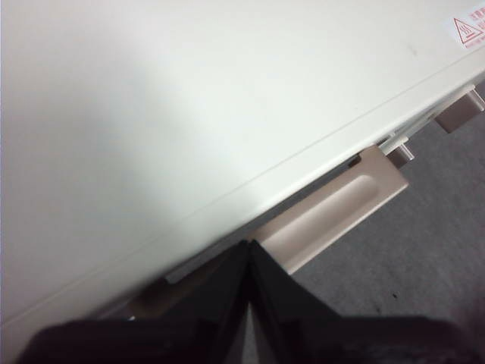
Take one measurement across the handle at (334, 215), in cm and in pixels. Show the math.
True span ≈ 2.2 cm
Edge pixels: (316, 191), (347, 231)
Span in the image = sqrt((347 - 316)^2 + (231 - 191)^2) = 51 px
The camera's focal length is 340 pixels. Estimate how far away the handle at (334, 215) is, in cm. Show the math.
Distance from the camera = focal length * true span / span in the image = 340 * 2.2 / 51 = 14.7 cm
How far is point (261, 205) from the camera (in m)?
0.136
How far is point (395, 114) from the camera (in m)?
0.167
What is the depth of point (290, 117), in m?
0.153
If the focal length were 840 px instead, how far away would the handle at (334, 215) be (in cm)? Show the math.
Distance from the camera = focal length * true span / span in the image = 840 * 2.2 / 51 = 36.2 cm
